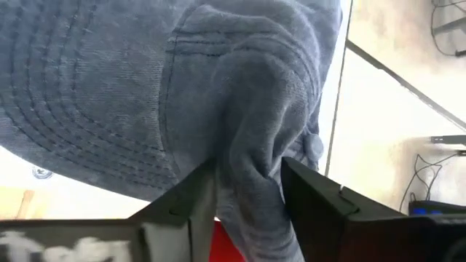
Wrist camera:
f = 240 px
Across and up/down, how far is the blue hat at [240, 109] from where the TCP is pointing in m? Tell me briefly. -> You'd go 0.007 m left and 0.030 m up.
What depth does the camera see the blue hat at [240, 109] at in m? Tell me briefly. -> 0.092 m from the camera.
